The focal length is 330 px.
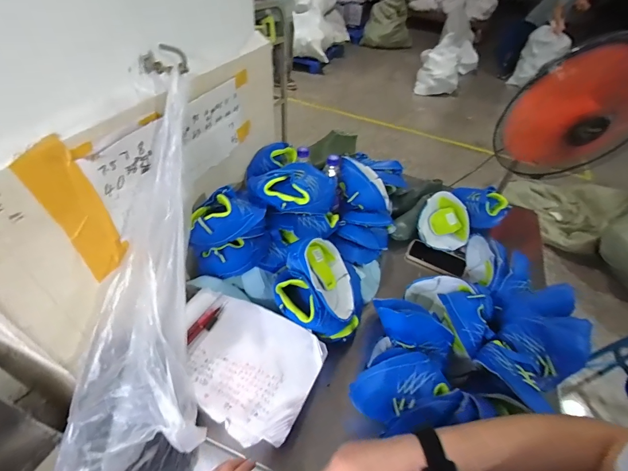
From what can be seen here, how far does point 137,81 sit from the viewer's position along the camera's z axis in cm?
49.7

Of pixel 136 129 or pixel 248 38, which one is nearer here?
pixel 136 129

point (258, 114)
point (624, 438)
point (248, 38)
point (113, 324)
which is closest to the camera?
point (624, 438)

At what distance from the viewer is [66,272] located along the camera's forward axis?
46.1 centimetres

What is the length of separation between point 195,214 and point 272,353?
0.29m

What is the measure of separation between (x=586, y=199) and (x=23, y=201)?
274.7 centimetres

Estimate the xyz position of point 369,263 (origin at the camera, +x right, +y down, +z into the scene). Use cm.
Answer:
(14.5, 7.4, 85.7)

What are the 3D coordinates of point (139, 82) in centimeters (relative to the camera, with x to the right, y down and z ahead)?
(-24.8, -21.9, 49.8)

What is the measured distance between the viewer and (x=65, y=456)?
15.12 inches

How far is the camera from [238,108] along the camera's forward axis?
69.7 cm

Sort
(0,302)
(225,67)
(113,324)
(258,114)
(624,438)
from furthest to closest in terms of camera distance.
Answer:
1. (258,114)
2. (225,67)
3. (113,324)
4. (0,302)
5. (624,438)

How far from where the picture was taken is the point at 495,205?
96.7 cm

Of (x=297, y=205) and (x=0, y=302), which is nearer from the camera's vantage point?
(x=0, y=302)

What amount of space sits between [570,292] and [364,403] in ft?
1.53

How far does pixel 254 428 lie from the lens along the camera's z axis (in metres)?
0.51

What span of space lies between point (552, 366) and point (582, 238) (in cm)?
178.2

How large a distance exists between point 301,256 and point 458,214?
1.962ft

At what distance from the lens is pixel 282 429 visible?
50.9cm

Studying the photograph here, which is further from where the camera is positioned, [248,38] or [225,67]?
[248,38]

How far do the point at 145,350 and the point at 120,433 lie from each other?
94mm

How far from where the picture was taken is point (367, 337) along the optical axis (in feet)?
2.36

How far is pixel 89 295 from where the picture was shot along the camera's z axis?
50.5cm

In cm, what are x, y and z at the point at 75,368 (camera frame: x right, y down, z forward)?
(-35.8, 20.2, 51.6)
